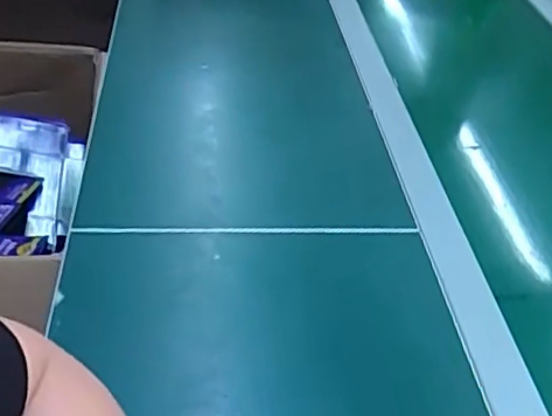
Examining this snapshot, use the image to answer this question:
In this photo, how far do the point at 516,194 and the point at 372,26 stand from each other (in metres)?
0.685

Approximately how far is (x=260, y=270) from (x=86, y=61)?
0.489m

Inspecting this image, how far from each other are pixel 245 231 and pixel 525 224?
3.911 ft

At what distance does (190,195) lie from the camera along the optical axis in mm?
637

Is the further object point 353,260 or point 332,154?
point 332,154

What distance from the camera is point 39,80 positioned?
2.986 feet

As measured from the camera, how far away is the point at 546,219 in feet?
5.105

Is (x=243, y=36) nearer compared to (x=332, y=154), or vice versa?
(x=332, y=154)

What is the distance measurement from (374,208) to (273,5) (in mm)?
491

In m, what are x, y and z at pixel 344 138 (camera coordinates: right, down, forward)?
(0.067, -0.067, 0.627)

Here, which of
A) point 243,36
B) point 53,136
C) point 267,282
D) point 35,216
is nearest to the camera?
point 267,282

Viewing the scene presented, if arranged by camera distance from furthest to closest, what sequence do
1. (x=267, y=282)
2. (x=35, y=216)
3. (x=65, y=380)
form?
(x=35, y=216) → (x=267, y=282) → (x=65, y=380)

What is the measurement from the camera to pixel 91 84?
3.009 ft

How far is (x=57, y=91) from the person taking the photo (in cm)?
92.3

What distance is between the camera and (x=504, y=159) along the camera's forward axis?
57.74 inches

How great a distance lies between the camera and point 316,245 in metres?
0.555

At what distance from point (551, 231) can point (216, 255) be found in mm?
1238

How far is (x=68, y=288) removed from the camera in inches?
20.33

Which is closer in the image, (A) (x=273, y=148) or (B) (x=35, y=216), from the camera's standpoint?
(A) (x=273, y=148)

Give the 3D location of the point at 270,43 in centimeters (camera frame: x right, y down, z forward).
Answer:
(-0.9, -26.5, 104.4)

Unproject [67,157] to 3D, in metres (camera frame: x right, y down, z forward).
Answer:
(-0.275, -0.067, 0.869)

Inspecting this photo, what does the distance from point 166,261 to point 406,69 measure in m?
0.773

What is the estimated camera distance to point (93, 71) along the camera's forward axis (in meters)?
0.894
